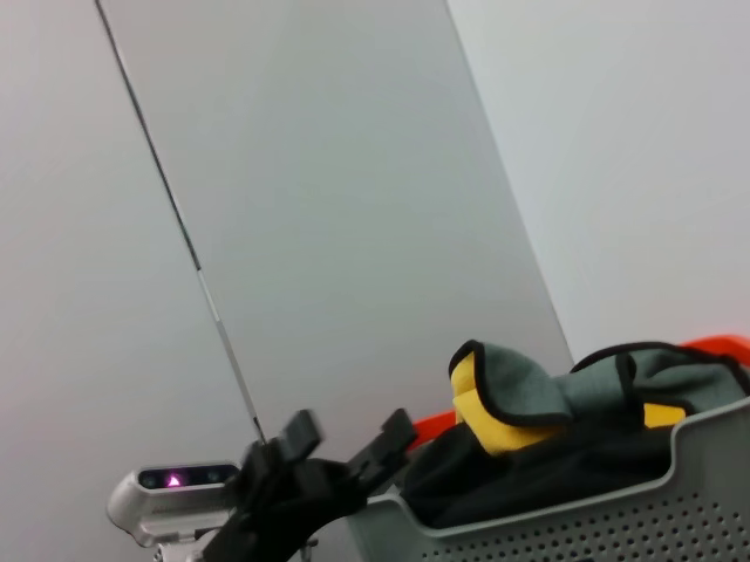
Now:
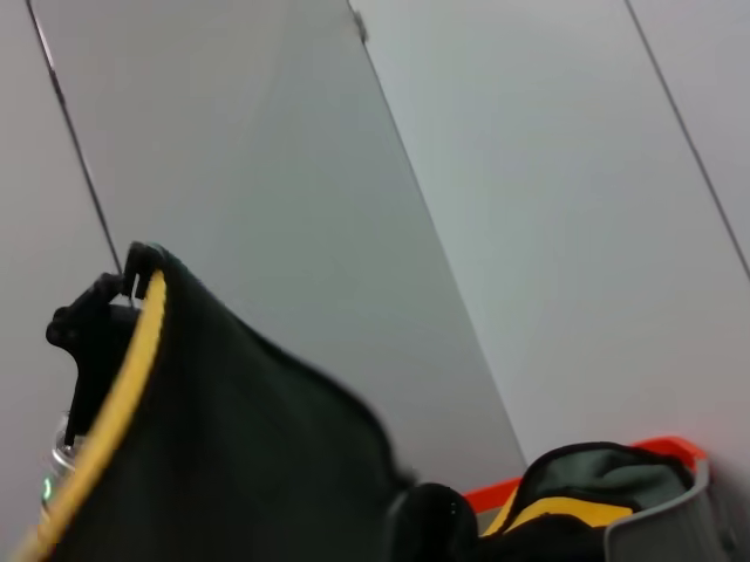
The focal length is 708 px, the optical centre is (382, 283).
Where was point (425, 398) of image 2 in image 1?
[467, 301]
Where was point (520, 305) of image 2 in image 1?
[568, 202]
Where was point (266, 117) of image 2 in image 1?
out of view
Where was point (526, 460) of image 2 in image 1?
[570, 361]
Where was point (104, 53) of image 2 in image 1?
out of view
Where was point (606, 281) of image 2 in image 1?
[663, 174]
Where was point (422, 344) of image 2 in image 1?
[463, 247]
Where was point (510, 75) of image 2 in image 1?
out of view
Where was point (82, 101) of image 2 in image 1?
out of view
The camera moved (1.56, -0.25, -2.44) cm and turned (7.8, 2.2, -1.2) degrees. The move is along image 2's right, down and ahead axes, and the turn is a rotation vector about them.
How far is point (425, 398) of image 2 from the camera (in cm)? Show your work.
In image 1: (467, 301)
Lens distortion: small
Corrected for the turn = (467, 301) rotated by (-7.8, -2.2, 1.2) degrees = (439, 400)
Parallax in x = 439 - 425 = 14 px
Pixels from centre = 439 - 382 = 57 px
Depth = (focal length * move right - pixels from centre * move ahead) / parallax = (708 * 1.56 - 57 * (-2.44)) / 14 = (1104.48 - (-139.08)) / 14 = 1243.56 / 14 = 88.8 cm
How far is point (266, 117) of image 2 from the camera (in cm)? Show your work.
In image 1: out of view, so can't triangulate
Estimated depth: about 90.8 cm
